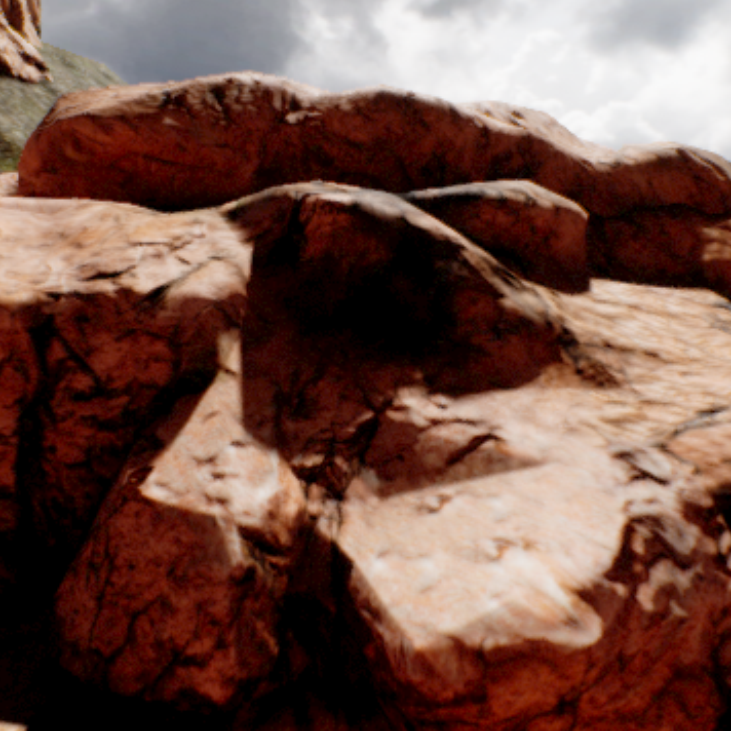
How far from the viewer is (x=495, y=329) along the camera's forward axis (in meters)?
18.3

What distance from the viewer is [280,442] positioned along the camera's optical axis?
15.2 meters

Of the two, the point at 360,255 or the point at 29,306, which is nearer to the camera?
the point at 29,306

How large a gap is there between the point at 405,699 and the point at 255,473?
16.7ft

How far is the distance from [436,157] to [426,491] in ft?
45.0

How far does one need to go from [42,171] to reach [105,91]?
4.48 meters

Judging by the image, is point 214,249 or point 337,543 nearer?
point 337,543

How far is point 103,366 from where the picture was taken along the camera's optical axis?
629 inches

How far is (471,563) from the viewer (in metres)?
12.6

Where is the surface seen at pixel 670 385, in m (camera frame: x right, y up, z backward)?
(7.66, -0.37, -17.36)

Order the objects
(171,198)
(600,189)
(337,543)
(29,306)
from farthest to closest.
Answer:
(600,189)
(171,198)
(29,306)
(337,543)

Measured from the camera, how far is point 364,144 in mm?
23688

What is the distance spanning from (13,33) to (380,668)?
86.8 meters

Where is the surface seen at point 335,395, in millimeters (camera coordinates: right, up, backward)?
(-779, -650, -16584)

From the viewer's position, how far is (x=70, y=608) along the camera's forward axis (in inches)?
550

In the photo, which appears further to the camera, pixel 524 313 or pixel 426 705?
pixel 524 313

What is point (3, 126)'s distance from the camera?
56891mm

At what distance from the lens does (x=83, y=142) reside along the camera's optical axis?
23371mm

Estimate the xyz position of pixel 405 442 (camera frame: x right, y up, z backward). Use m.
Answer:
(0.89, -1.70, -15.82)

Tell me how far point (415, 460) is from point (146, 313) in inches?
296

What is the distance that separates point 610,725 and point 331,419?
7.79 meters

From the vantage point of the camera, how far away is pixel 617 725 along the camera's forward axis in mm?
11767

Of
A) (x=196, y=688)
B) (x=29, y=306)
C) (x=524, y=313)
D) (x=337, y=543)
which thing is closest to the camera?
(x=196, y=688)
